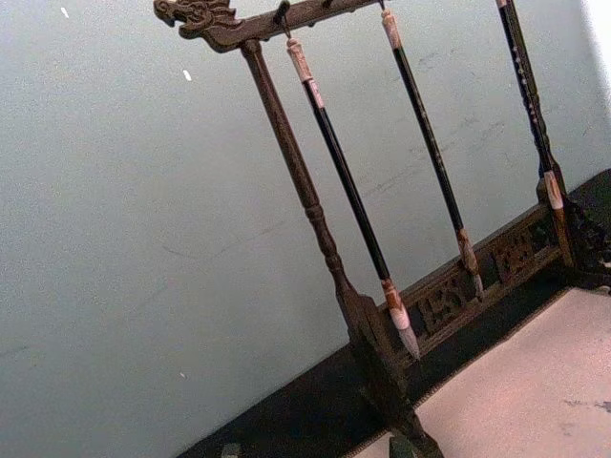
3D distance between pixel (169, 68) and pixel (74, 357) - 11.9 inches.
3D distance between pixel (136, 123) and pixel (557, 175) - 15.3 inches.
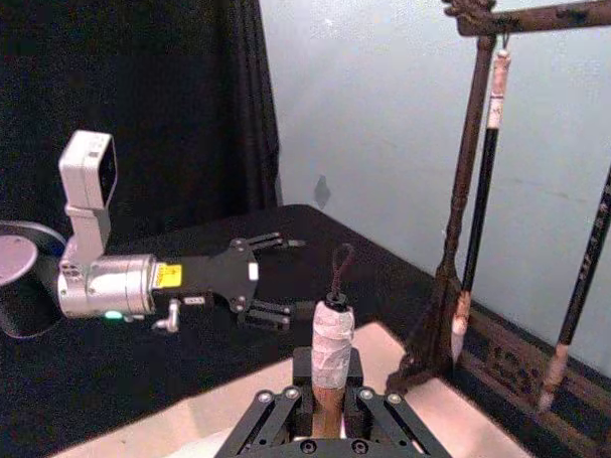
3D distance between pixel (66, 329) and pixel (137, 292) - 10.5 inches.
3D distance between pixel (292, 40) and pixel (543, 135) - 21.5 inches.
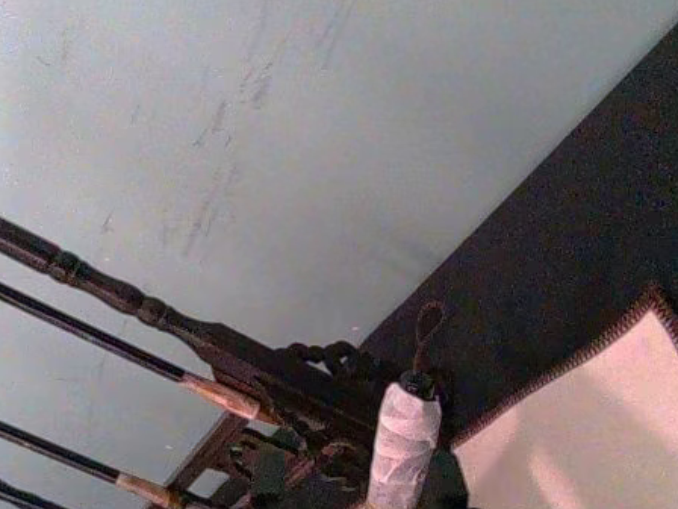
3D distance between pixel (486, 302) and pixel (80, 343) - 15.1 inches.
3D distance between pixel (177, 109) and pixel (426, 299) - 8.1 inches.
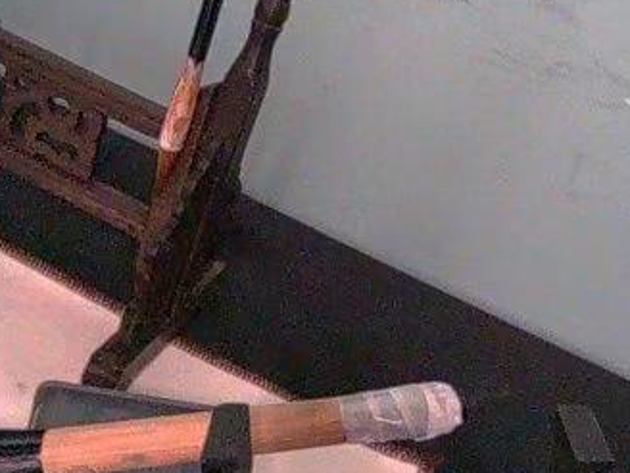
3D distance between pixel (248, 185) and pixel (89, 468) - 12.0 inches.
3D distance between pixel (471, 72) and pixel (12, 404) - 11.1 inches.
